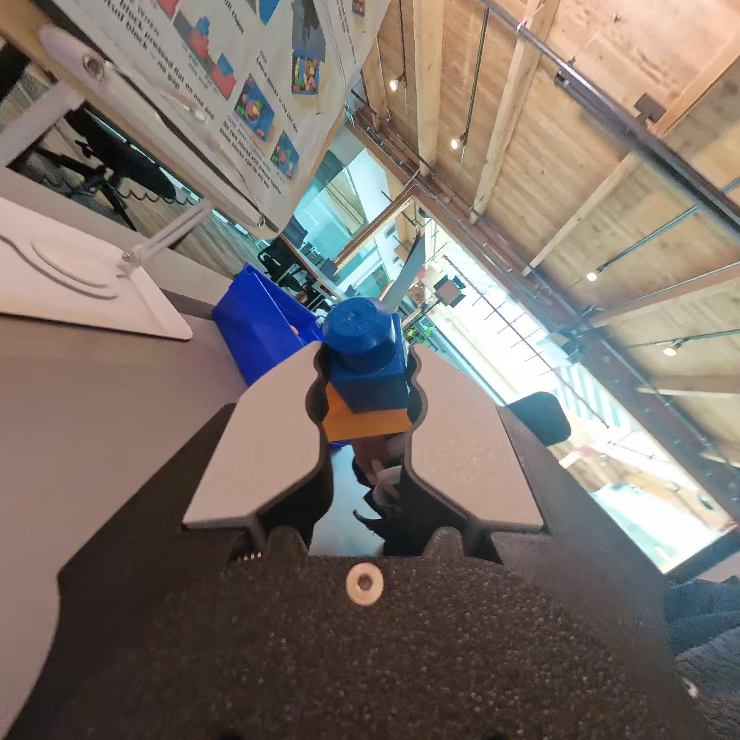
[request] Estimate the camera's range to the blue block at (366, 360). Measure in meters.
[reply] 0.118 meters
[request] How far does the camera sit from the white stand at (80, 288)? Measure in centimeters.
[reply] 28.8 centimeters
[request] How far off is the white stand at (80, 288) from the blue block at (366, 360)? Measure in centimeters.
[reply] 32.5 centimeters
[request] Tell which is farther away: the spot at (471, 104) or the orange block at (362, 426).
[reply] the spot at (471, 104)
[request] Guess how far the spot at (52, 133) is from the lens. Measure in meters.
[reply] 2.363 meters
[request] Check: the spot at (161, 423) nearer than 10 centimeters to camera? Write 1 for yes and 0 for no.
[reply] 0
